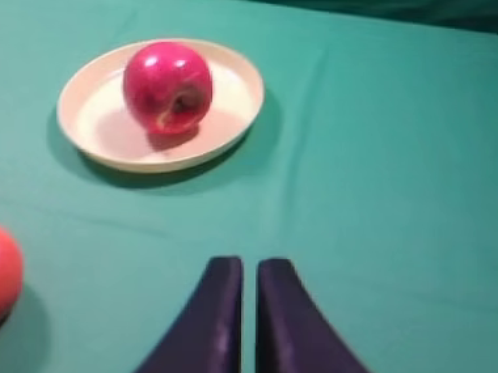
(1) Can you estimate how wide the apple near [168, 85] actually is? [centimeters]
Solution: 6.8 cm.
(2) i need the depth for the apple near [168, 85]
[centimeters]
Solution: 56.5 cm.
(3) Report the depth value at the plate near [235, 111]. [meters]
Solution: 0.659 m.
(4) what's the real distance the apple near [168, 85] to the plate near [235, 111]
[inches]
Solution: 4.2 in.
